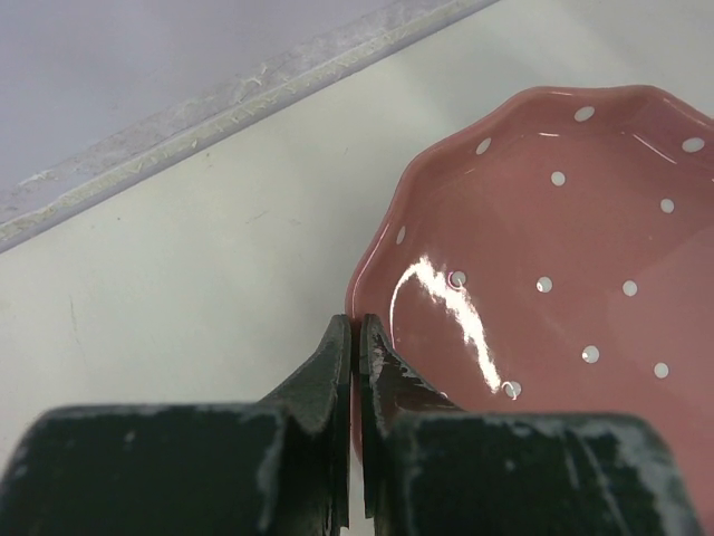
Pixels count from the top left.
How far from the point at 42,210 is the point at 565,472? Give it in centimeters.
Roughly 26.0 cm in a straight line.
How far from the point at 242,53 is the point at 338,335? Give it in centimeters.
Roughly 16.3 cm in a straight line.
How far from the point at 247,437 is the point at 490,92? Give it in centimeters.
Roughly 26.5 cm in a straight line.
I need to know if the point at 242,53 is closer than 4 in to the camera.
no
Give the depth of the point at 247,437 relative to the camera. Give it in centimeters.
Maybe 3.3 cm.
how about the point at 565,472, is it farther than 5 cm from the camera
no
